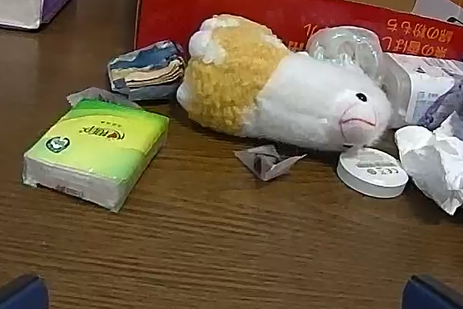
The yellow-and-white plush animal is the target; the vertical direction the white tissue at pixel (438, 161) needs to travel in the image is up.
The yellow-and-white plush animal is the target; the vertical direction the green tissue pack needs to travel in the image is up.
The round white lid at pixel (368, 171) is offset from the yellow-and-white plush animal at pixel (244, 83), in the camera's directions, by 68 millimetres to the right, 46 millimetres down and 1 millimetre forward.
The side of the image the round white lid must move toward to reach the white tissue is the right.
The side of the image the round white lid must move toward to reach the green tissue pack is the left.
